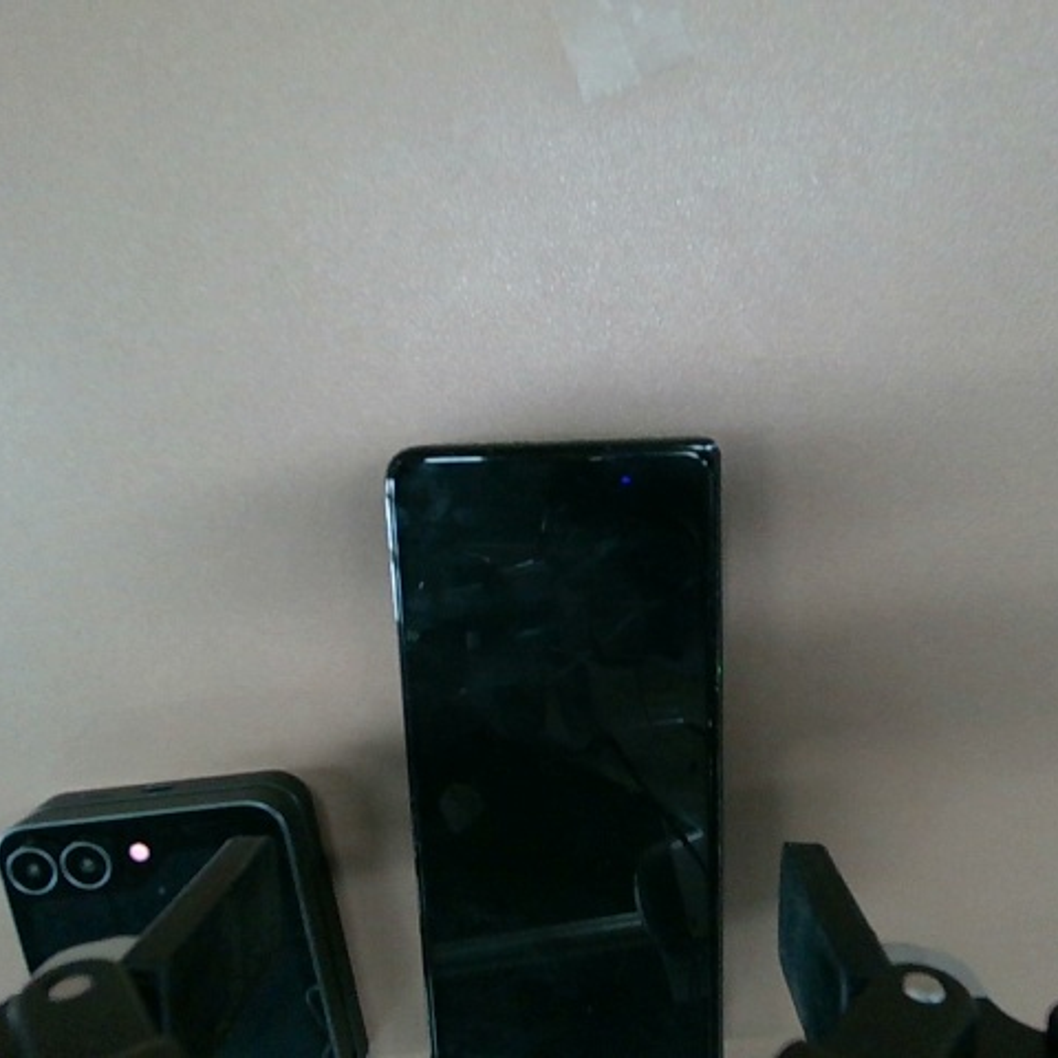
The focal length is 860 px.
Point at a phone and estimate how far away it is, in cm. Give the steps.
Position in the image: (556, 567)
Edges: (407, 754), (716, 747)
Apparent size = √((716 - 407)² + (754 - 747)²) = 309 px
Real size ≈ 6.8 cm
Distance = focal length × real size / apparent size = 860 × 6.8 / 309 = 18.9 cm
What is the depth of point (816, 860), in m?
0.138
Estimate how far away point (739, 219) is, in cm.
17.8
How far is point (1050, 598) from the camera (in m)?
0.193
